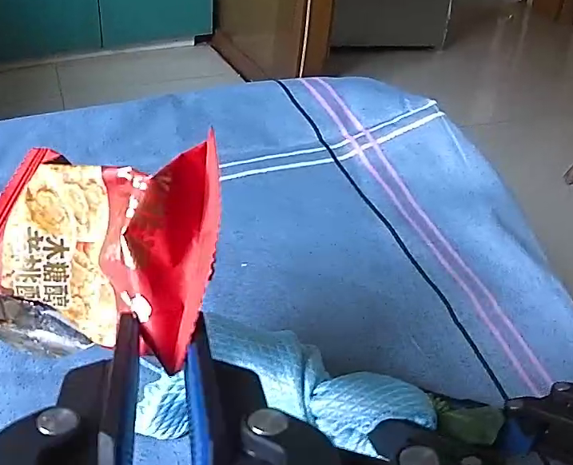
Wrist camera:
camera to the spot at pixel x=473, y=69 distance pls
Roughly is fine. The range from the camera to the spot at pixel x=473, y=69 is 2.01 m.
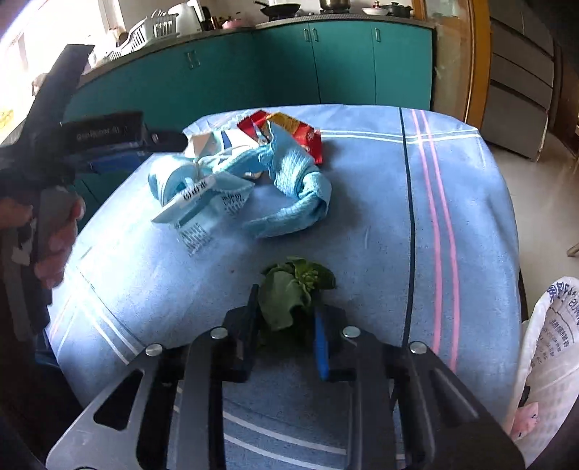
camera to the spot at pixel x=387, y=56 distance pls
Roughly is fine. The range from the camera to the spot at pixel x=387, y=56 is 1.03 m.
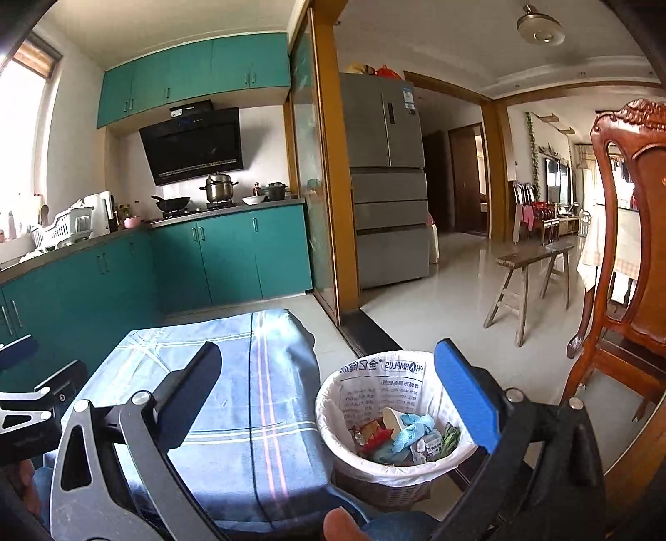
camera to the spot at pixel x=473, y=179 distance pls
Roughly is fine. The range from the camera to the spot at pixel x=473, y=179 is 4.31 m.
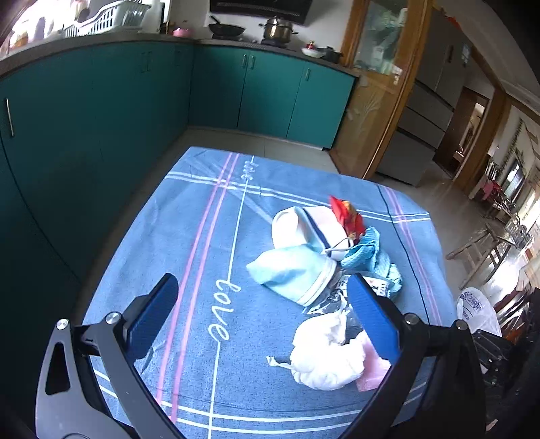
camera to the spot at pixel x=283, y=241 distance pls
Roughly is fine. The range from the camera to the spot at pixel x=283, y=241 is 0.24 m.
